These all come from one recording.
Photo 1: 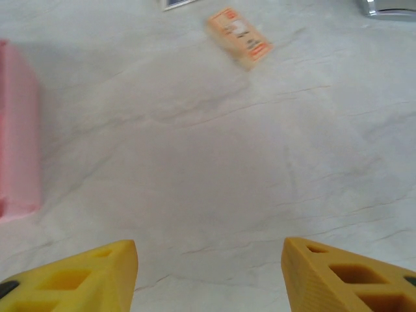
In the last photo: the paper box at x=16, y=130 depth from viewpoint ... 15.7cm
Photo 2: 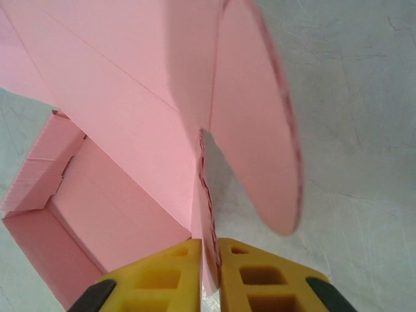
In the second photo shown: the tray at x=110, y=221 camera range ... 22.7cm
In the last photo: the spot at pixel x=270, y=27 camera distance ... 18.0cm
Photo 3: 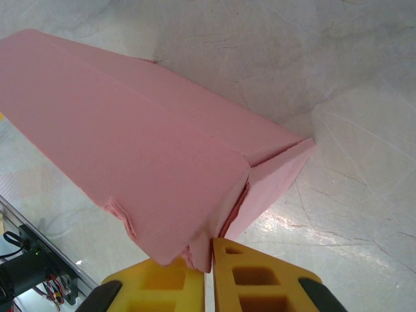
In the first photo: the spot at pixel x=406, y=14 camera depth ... 28.9cm
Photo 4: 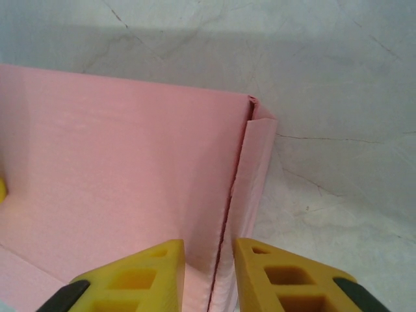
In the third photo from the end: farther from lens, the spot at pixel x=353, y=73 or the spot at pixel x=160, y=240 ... The spot at pixel x=160, y=240
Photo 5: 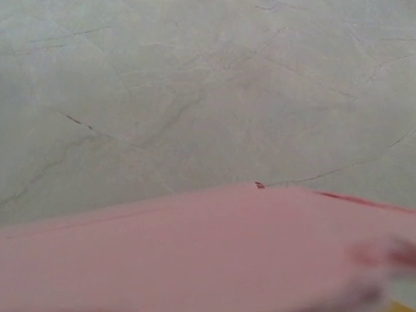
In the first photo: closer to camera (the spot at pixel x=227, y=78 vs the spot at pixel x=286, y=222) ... The spot at pixel x=286, y=222
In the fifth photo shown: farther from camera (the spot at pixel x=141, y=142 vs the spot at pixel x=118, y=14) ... The spot at pixel x=118, y=14
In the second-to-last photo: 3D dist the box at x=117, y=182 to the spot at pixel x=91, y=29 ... 11.2cm
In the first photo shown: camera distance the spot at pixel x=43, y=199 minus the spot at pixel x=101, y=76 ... -3.6cm
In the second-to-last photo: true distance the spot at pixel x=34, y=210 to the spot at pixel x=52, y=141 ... 4.1cm
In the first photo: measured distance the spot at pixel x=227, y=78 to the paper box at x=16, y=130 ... 16.5cm
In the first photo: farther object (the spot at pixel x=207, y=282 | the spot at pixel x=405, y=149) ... The spot at pixel x=405, y=149
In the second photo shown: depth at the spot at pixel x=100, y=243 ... 23.1cm
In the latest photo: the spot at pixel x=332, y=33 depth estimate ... 22.0cm
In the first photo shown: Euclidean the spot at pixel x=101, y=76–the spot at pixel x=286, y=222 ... 19.2cm
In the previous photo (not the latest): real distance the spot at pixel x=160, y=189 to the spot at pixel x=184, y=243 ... 2.3cm
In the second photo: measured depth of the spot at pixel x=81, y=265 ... 22.6cm
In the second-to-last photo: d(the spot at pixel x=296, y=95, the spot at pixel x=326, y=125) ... 1.9cm
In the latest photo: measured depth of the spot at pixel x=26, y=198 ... 21.5cm
